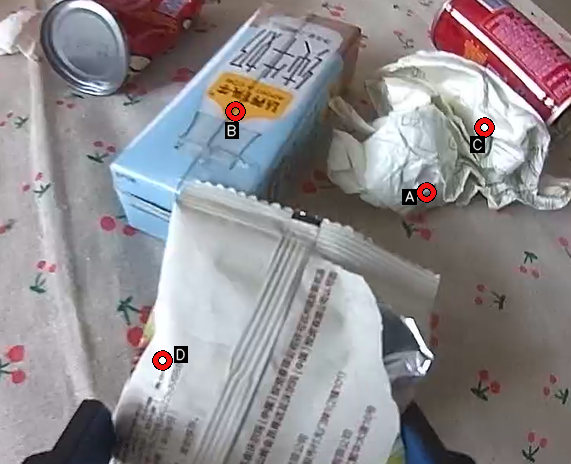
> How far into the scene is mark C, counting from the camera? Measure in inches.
6 inches
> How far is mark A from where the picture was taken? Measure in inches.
7 inches
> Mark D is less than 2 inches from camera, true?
no
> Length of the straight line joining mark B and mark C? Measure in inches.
4 inches
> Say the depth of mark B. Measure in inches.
6 inches
